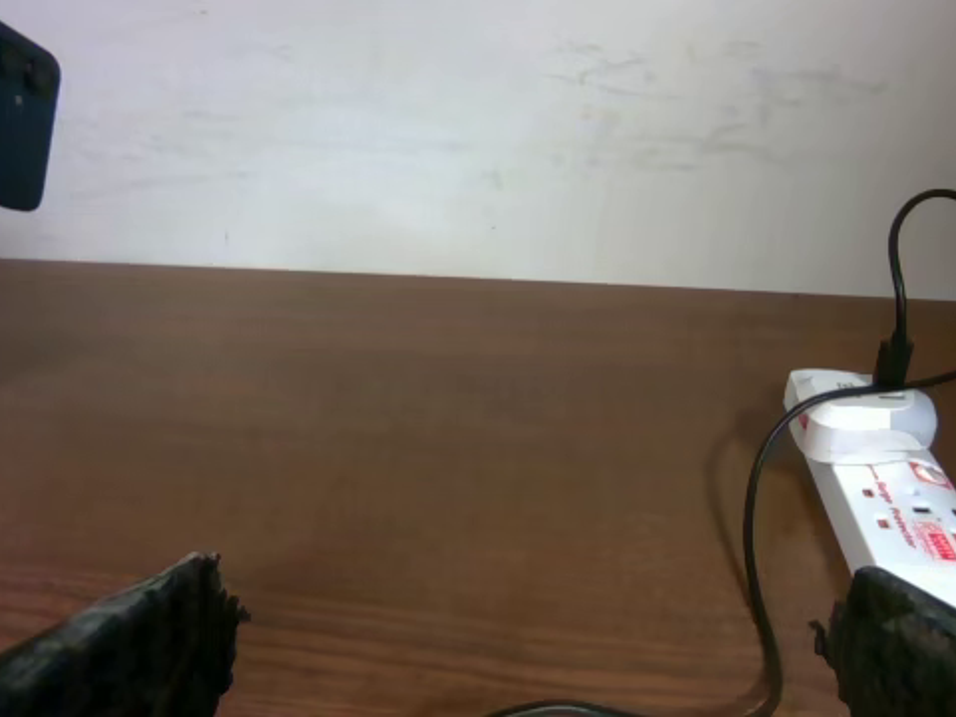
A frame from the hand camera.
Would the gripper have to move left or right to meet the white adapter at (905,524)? right
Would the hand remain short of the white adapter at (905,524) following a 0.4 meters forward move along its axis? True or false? False.
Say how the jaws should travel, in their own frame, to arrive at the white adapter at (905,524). Right by 0.175 meters, down by 0.130 meters, forward by 0.176 meters.
